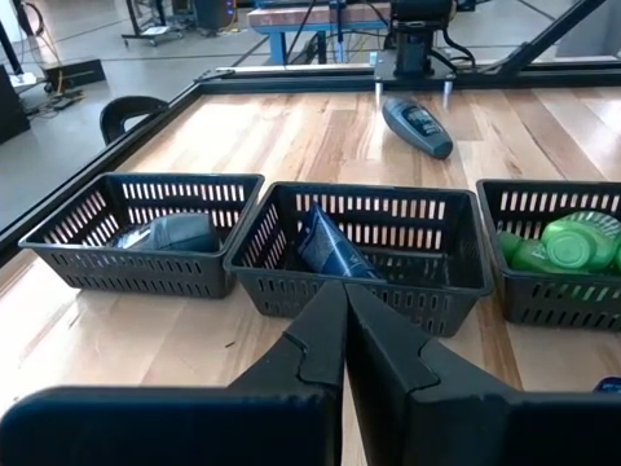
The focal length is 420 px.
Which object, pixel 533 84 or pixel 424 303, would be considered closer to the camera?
pixel 424 303

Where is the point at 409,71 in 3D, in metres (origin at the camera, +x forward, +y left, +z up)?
(0.685, -0.161, 0.262)

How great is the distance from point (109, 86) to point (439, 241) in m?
5.201

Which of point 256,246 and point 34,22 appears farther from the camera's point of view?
point 34,22

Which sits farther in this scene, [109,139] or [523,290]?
[109,139]

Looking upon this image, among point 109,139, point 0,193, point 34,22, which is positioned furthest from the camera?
point 34,22

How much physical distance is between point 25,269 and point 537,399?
0.423 meters

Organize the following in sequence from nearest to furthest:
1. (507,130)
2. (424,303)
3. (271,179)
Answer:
(424,303)
(271,179)
(507,130)

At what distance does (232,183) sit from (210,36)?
6.318 meters

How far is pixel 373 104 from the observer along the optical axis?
25.84 inches

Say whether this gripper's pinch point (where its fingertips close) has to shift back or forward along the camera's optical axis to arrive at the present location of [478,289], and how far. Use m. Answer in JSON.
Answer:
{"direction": "forward", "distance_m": 0.124}

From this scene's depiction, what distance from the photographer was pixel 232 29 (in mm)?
6053

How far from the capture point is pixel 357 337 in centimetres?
8.6

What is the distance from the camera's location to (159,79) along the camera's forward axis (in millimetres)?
4689

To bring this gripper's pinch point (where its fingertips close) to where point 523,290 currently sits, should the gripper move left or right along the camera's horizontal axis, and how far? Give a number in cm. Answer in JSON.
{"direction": "right", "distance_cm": 11.7}

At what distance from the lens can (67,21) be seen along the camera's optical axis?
5.975 m

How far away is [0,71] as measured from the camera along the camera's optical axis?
3340 mm

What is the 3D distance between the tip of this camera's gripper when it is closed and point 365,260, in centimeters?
18.5

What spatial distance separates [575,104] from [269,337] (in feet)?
1.885

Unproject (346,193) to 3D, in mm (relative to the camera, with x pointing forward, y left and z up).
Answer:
(332, -28, 31)

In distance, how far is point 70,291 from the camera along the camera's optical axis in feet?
1.092

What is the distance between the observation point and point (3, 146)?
3.326 metres

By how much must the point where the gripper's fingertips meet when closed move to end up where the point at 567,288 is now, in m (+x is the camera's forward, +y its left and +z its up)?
(0.130, -0.138, -0.011)

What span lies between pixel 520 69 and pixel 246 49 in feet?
16.778

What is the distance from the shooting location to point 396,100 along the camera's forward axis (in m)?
0.541

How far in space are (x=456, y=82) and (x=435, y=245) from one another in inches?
18.03

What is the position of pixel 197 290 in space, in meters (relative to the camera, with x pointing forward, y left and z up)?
(0.307, 0.083, -0.042)
